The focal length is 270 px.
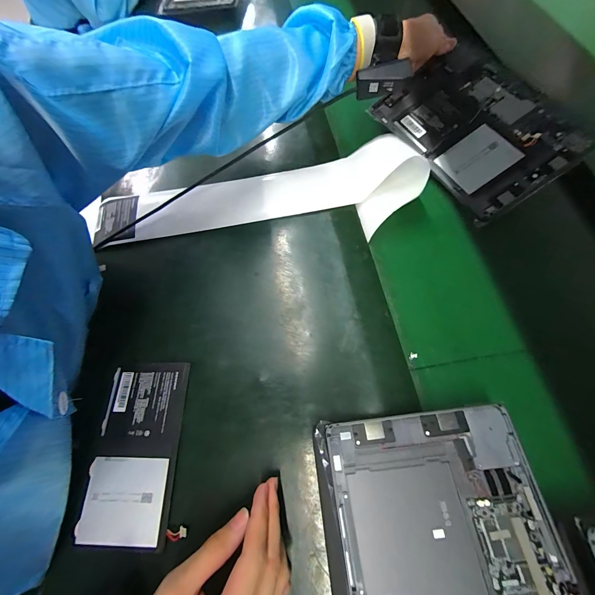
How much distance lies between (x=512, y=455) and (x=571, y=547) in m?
0.065

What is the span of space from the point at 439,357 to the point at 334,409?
5.22 inches

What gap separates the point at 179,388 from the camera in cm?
31.4

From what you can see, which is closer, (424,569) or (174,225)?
(424,569)

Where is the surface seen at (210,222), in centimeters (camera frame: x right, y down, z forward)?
(-12.5, -10.8, 38.7)

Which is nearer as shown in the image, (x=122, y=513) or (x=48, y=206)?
(x=48, y=206)

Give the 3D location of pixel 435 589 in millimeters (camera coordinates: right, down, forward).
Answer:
(105, 222, 213)

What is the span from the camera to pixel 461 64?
1.340 ft

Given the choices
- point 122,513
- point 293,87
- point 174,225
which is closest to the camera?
point 122,513

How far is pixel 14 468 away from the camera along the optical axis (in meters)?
0.200

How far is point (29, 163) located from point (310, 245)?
0.277m

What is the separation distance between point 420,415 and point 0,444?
0.321m

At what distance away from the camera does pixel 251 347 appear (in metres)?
0.328

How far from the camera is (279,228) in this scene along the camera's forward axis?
15.04 inches

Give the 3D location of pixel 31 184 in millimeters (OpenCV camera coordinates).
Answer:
(-193, -82, 194)

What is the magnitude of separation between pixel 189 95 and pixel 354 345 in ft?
0.998

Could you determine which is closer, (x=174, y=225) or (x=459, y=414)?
(x=459, y=414)

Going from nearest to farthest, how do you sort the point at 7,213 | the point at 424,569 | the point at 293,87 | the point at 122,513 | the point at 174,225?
the point at 7,213, the point at 424,569, the point at 122,513, the point at 293,87, the point at 174,225

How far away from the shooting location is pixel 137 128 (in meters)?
0.246

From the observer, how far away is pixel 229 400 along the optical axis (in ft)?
1.009

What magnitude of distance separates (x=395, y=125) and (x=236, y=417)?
1.538 feet

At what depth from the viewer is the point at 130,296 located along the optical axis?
1.264 feet

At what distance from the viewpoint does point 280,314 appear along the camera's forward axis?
13.24 inches
